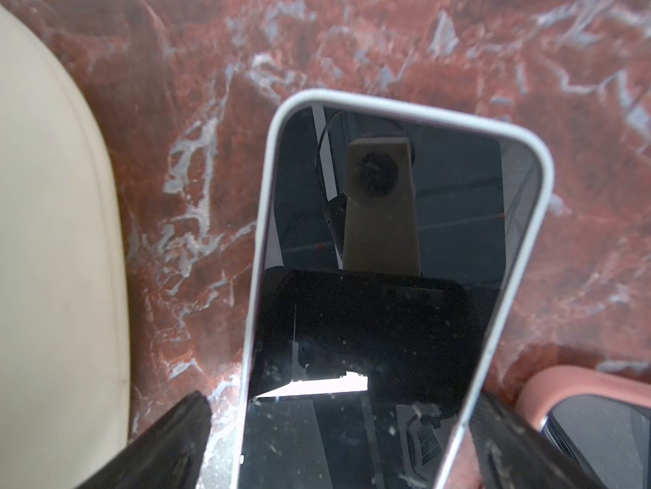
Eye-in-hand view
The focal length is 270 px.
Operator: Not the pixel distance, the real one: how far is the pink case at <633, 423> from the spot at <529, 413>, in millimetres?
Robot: 29 millimetres.
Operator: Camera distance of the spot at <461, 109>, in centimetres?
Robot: 7.4 centimetres.
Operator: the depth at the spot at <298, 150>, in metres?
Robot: 0.084 metres.
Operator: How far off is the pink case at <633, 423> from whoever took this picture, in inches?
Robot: 3.1 inches.
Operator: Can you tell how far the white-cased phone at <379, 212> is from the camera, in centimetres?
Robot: 8.3 centimetres.
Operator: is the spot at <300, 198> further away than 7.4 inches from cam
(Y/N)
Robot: N.
